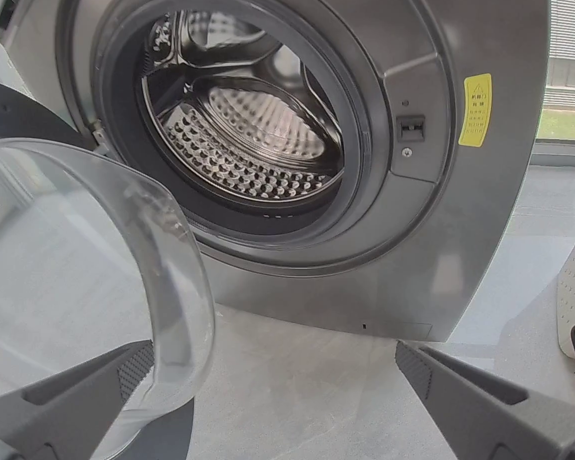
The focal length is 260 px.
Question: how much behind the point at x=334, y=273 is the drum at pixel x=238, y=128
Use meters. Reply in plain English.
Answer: 0.209 meters, approximately.

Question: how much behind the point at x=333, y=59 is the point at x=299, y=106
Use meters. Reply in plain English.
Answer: 0.328 meters, approximately.

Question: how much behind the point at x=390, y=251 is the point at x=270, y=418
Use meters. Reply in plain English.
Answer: 0.177 meters, approximately.

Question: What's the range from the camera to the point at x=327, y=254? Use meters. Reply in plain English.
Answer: Roughly 0.333 meters from the viewpoint.

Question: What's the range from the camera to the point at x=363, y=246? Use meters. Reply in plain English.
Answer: 0.300 meters from the camera.

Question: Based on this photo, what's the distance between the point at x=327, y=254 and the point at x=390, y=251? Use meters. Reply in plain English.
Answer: The distance is about 0.081 meters.

